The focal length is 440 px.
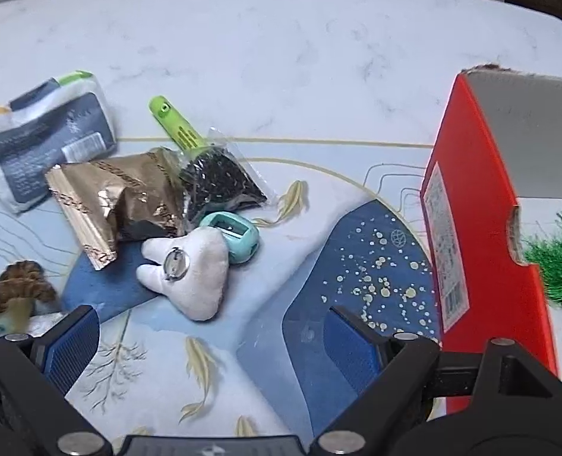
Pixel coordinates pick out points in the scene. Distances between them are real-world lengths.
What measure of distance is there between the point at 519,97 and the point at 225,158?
7.83 inches

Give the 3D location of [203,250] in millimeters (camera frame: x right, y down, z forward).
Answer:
(-43, 13, 248)

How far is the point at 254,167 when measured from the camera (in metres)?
0.328

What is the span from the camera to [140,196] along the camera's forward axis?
260mm

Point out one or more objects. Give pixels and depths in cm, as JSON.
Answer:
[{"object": "red box", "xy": [478, 227], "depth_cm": 20.9}, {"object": "blue patterned mat", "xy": [365, 286], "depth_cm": 27.4}]

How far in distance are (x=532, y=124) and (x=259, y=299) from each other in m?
0.210

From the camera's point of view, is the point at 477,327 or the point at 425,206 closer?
the point at 477,327

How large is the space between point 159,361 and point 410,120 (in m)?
0.270

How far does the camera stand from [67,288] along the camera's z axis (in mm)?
268

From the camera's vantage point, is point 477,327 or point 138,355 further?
point 138,355

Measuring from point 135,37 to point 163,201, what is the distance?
10.41 inches

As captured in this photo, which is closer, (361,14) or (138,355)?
(138,355)

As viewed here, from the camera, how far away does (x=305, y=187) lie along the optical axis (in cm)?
31.7

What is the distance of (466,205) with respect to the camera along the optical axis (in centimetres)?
22.5

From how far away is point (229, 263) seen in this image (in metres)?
0.282

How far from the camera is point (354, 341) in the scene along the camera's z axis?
0.118 m

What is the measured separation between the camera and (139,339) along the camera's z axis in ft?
0.826

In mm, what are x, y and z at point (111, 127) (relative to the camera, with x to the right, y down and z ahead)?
(-135, -81, 333)
